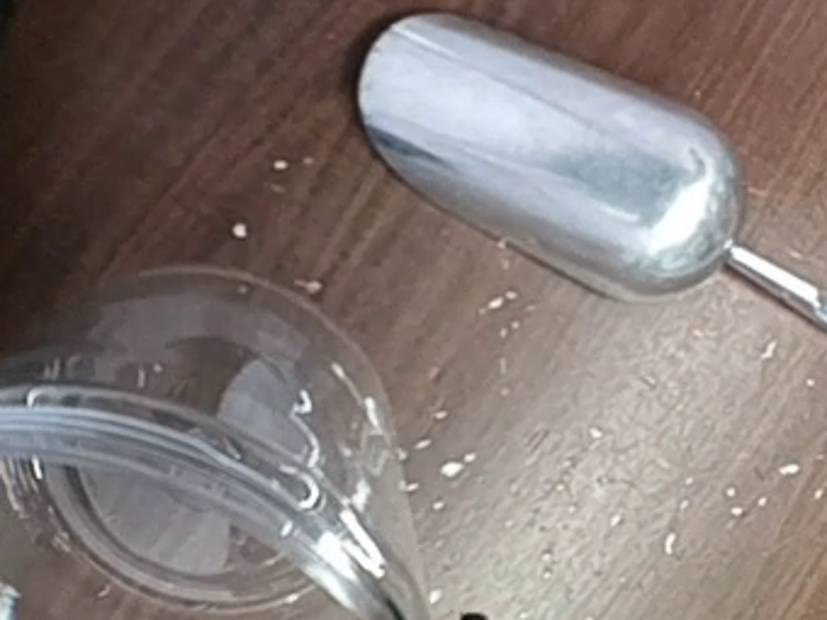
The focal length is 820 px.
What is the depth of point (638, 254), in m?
0.209
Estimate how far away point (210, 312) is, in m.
0.218
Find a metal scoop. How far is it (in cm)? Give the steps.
Position in the image: (604, 178)
Opposite edges: (585, 282), (667, 100)
Apparent span = √((667 − 585)² + (282 − 100)²) = 200 px
Actual span ≈ 5.5 cm
Distance = focal length × actual span ÷ apparent span = 820 × 5.5 ÷ 200 = 22.6 cm
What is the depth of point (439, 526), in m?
0.228
